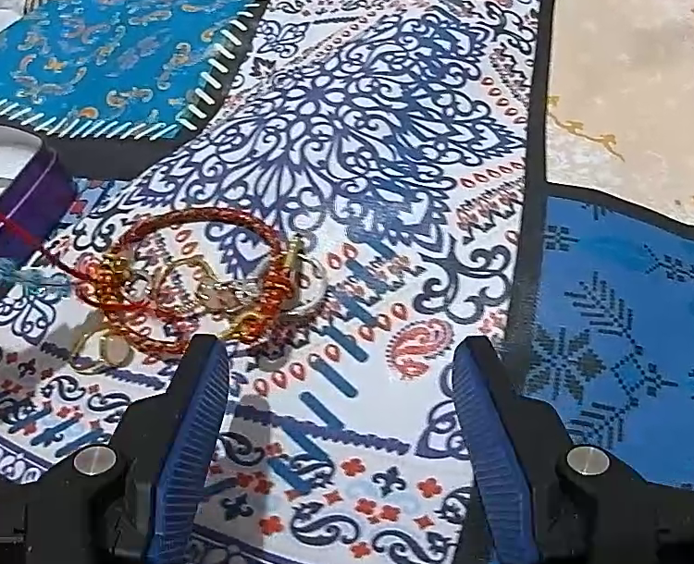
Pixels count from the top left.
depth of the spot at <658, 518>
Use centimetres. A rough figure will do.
7
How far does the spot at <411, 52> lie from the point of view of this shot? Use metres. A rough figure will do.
0.20
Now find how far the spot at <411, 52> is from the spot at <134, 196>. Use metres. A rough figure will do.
0.11
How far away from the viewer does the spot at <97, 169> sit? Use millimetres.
260
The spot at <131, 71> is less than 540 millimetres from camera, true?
Yes
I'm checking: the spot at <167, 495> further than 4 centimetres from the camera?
Yes
